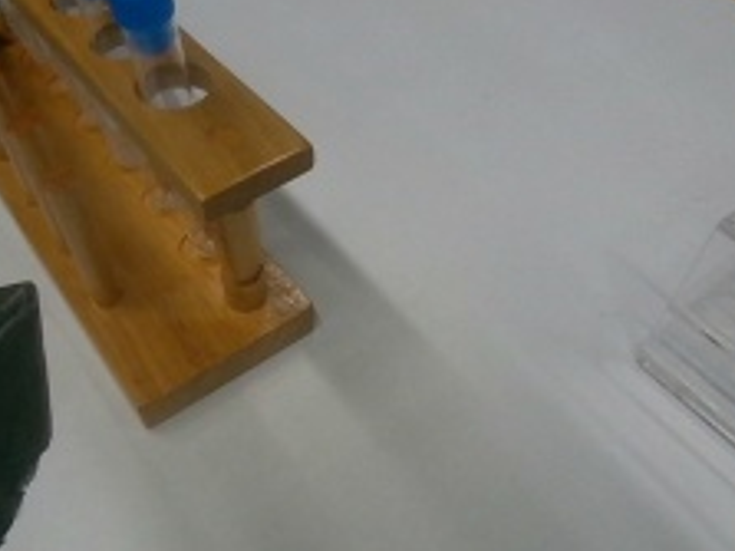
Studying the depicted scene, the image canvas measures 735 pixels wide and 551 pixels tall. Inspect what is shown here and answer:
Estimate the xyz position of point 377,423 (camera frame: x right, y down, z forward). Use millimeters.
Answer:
(3, 48, 235)

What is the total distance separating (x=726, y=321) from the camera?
0.22m

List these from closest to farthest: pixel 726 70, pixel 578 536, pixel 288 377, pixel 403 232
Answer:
pixel 578 536 → pixel 288 377 → pixel 403 232 → pixel 726 70

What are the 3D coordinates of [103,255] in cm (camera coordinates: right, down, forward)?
(-8.6, -0.6, 22.8)

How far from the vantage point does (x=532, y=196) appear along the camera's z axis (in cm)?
30.6

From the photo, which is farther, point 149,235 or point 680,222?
point 680,222

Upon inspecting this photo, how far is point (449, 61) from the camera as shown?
36.4 cm

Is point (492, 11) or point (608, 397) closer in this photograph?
point (608, 397)

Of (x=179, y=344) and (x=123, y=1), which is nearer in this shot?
(x=123, y=1)

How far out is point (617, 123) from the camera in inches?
13.36

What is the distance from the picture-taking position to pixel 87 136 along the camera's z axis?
29.2 centimetres

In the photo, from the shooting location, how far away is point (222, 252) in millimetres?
220

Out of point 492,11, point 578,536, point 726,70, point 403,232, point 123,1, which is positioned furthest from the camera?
point 492,11

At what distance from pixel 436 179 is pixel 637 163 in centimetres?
9.1

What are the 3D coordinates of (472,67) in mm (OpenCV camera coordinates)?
(52, -104, 362)

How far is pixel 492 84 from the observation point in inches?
13.91

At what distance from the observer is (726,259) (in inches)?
8.26

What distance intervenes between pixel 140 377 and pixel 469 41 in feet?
0.82

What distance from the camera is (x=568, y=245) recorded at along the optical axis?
28.9 centimetres

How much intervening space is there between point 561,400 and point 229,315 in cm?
11.5

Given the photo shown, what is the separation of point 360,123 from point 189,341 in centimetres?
14.5

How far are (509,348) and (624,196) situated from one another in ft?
0.32

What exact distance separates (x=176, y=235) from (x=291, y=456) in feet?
0.30
